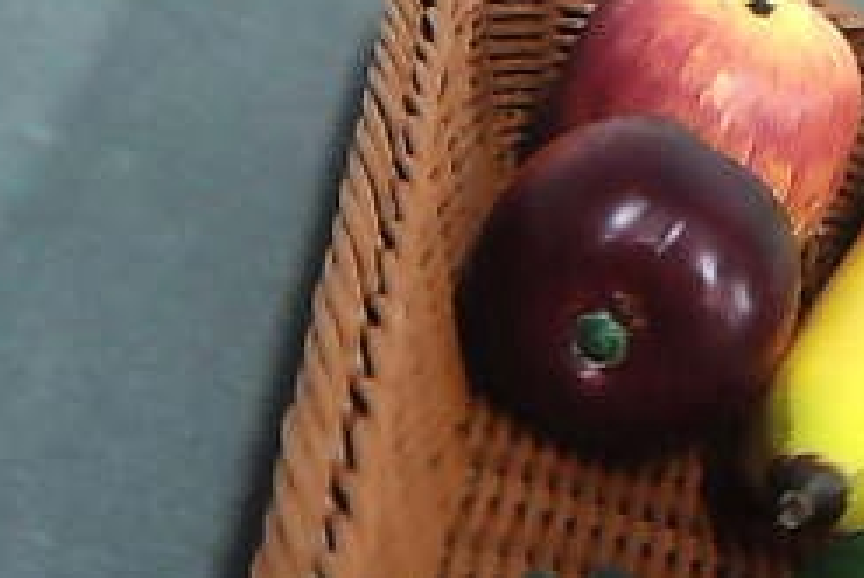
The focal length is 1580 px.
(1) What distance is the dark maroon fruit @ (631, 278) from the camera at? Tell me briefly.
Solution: The camera is separated from the dark maroon fruit @ (631, 278) by 28.9 cm.
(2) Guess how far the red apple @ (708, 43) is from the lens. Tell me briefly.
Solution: The red apple @ (708, 43) sits 34.4 cm from the camera.
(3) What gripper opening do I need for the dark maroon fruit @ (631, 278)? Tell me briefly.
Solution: The real-world width of the dark maroon fruit @ (631, 278) is close to 6.0 cm.
